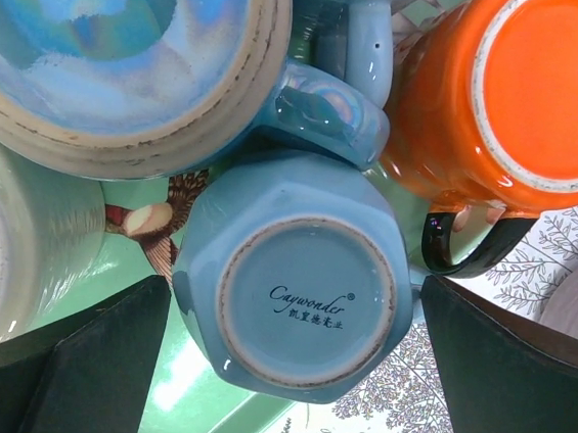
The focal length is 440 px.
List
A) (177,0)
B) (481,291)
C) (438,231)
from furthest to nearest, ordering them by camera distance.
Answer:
1. (481,291)
2. (438,231)
3. (177,0)

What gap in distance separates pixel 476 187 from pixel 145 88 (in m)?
0.11

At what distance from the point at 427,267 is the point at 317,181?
5.10 inches

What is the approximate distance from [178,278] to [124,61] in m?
0.05

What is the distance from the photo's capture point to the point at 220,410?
23.1 centimetres

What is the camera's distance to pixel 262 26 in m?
0.10

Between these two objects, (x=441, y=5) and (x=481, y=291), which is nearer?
(x=441, y=5)

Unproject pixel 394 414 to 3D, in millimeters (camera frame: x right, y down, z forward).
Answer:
(60, 113, 246)

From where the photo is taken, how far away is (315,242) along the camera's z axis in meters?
0.11

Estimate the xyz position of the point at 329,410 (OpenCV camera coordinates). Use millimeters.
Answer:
(23, 108, 241)

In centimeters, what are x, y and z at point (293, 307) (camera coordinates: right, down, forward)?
(0.1, 2.3, 11.1)

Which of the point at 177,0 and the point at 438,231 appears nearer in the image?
the point at 177,0

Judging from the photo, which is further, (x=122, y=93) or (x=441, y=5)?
(x=441, y=5)

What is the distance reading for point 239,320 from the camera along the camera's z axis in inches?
4.29

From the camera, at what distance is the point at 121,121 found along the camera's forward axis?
0.10m

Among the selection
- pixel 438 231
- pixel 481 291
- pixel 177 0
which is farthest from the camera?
pixel 481 291

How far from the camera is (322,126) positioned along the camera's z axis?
0.414 feet

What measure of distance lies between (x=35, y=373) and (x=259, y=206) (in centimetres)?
5.7

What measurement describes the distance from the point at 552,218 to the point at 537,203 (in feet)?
0.38

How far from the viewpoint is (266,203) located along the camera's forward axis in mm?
108

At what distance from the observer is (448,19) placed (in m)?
0.15

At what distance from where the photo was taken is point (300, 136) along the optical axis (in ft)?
0.42
